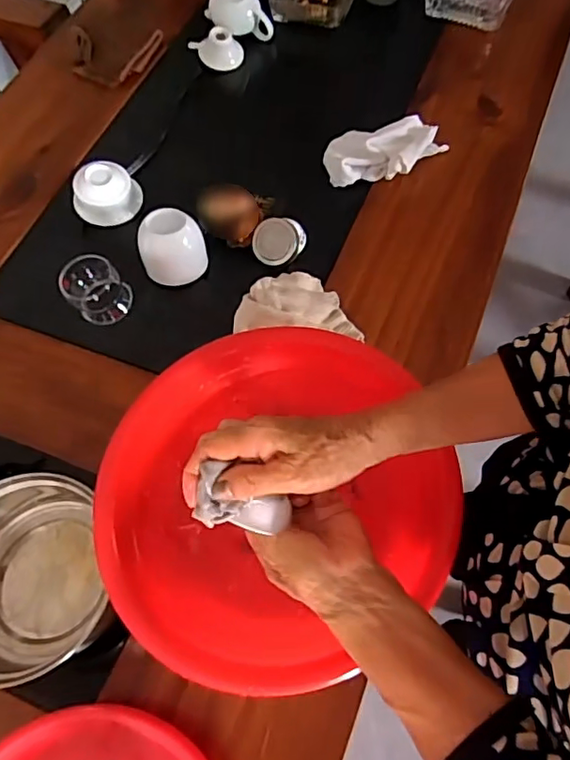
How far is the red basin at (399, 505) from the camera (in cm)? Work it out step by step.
Endpoints: (92, 512), (463, 512)
Real size ≈ 34.2 cm
Size in the image = 463 - 92 = 371 px
Focal length ≈ 550 px
Distance from the camera = focal length * real size / size in the image = 550 * 34.2 / 371 = 50.7 cm
